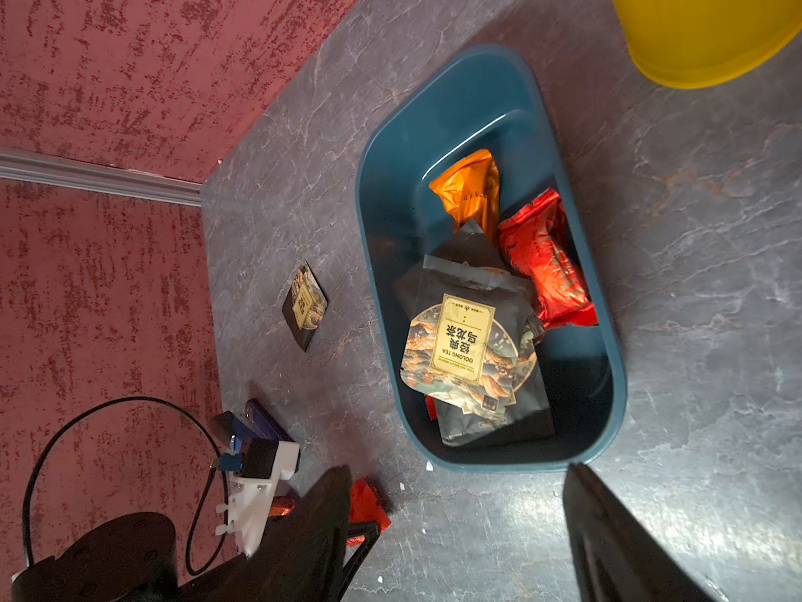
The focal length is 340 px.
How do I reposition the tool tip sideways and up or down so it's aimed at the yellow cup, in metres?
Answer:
right 0.116 m / up 0.116 m
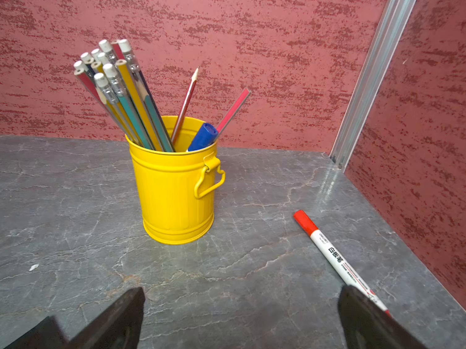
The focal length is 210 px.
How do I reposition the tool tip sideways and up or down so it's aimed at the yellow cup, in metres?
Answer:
left 0.062 m / up 0.001 m
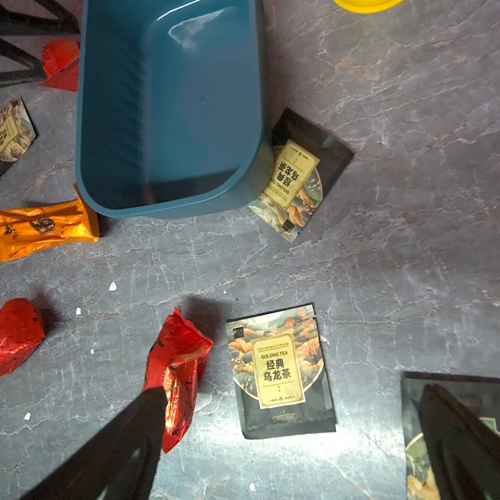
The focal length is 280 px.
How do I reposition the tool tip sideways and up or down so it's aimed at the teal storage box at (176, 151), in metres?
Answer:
left 0.117 m / up 0.039 m
